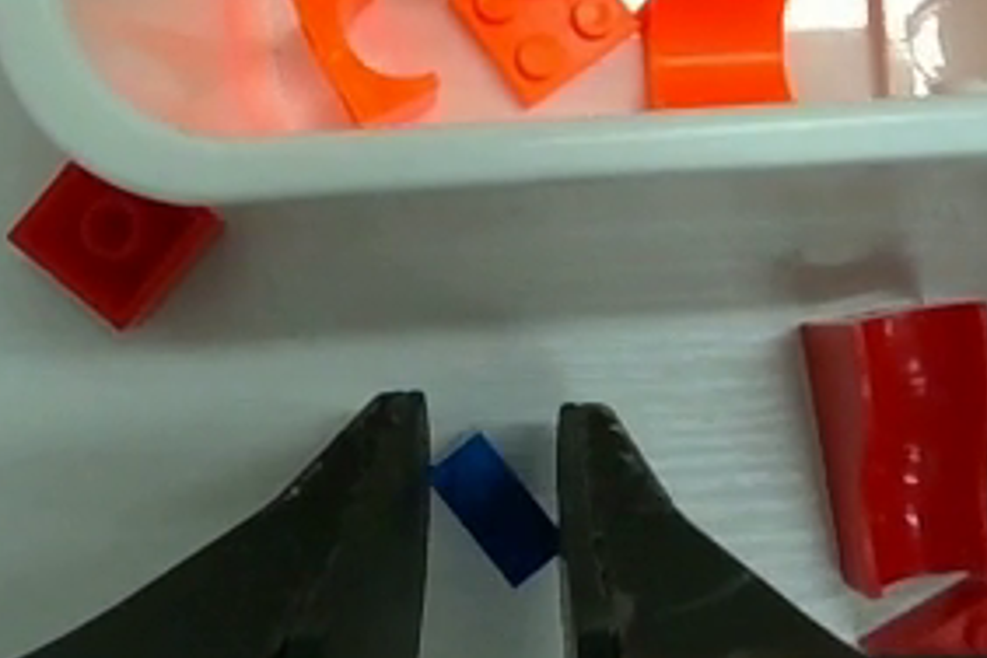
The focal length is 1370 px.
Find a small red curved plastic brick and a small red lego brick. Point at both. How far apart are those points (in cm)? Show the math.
Small red curved plastic brick: pixel (897, 383), depth: about 15.1 cm
Small red lego brick: pixel (113, 246), depth: about 14.9 cm
Difference across the image: about 8.7 cm
Depth difference = 15.1 - 14.9 = 0.2 cm
Total distance = sqrt(difference across the image^2 + depth difference^2) = sqrt(8.7^2 + 0.2^2) = 8.7 cm
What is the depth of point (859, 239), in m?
0.165
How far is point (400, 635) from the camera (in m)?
0.115
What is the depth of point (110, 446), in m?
0.156
